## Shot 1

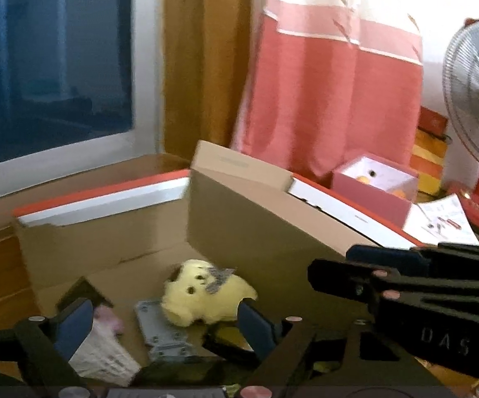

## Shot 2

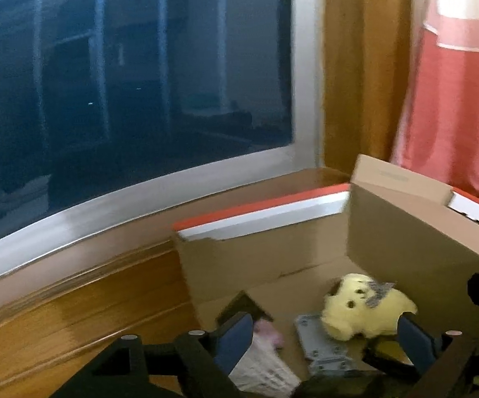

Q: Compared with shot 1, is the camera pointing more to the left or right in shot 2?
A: left
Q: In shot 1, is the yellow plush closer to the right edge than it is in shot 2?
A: no
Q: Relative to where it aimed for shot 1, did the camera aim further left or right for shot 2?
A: left
